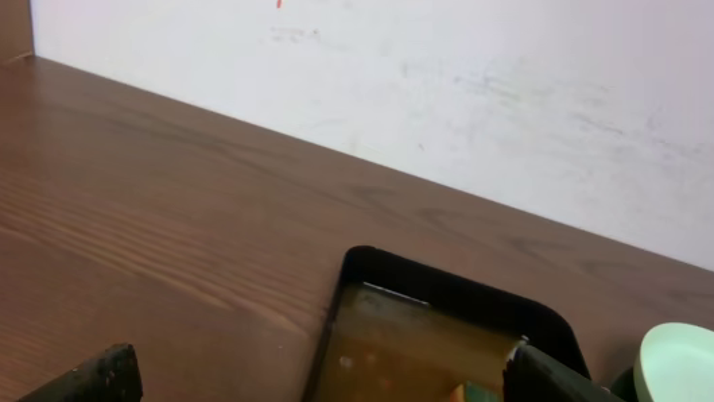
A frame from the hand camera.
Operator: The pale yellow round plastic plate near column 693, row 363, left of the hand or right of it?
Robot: right
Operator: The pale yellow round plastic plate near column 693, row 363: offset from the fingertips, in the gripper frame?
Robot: 0.313 meters right / 0.202 meters down / 0.203 meters forward
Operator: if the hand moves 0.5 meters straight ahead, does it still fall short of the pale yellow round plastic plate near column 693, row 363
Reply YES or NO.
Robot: NO
